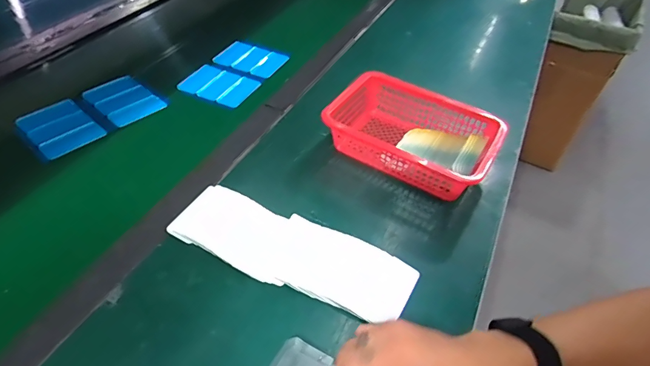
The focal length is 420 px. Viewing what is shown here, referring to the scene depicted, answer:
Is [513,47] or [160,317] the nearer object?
[160,317]

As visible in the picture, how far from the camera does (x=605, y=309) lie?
36.5 centimetres

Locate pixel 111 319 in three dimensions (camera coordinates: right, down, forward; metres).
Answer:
(-0.210, 0.135, 0.413)

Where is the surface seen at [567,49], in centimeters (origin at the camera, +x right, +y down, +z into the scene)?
(88.9, -48.7, 153.3)

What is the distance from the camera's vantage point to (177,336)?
0.405 meters

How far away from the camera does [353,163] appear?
59.4 centimetres

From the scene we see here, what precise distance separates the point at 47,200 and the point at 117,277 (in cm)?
19.1

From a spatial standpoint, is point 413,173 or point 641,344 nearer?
point 641,344

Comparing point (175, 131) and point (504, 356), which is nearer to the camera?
point (504, 356)

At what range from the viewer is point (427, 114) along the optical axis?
2.093 feet

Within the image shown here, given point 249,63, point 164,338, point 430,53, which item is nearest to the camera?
point 164,338

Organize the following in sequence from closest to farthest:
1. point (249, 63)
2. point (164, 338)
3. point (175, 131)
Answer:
point (164, 338)
point (175, 131)
point (249, 63)

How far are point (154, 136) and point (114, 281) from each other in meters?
0.257

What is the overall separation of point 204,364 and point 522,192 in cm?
168.4

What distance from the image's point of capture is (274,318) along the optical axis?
421mm

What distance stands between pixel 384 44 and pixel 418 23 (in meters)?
0.078

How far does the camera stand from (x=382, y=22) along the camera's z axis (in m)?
0.887

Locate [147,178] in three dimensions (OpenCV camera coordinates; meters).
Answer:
(-0.257, -0.007, 0.607)

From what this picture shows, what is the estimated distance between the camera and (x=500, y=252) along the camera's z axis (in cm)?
158.4

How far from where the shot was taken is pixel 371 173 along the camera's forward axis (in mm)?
583

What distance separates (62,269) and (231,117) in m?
0.313

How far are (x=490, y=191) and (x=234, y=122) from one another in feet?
1.301

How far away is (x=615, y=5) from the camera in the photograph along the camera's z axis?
6.089 ft
